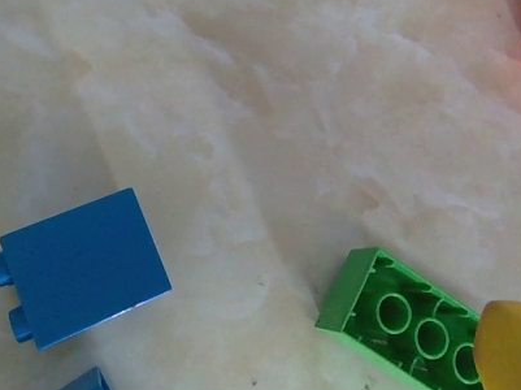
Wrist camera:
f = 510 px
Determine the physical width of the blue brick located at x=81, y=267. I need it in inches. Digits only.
1.5
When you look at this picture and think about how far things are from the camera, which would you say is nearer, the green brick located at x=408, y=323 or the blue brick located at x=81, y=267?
blue brick
